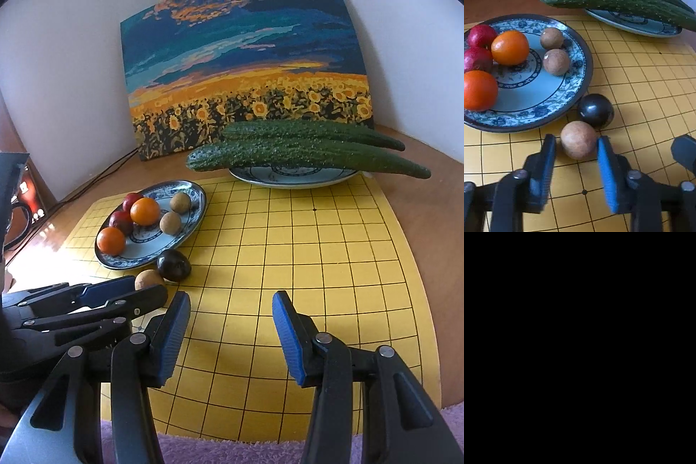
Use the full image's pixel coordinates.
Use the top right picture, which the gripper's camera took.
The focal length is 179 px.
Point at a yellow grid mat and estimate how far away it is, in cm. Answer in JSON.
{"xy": [655, 81], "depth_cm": 18.4}
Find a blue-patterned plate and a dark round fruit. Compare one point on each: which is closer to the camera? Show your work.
Blue-patterned plate: pixel (574, 69), depth ≈ 16.6 cm
Dark round fruit: pixel (596, 110), depth ≈ 12.6 cm
Depths: 12.6 < 16.6
Answer: dark round fruit
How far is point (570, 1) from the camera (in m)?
0.187
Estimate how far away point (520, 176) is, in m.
0.075
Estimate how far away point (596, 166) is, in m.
0.124
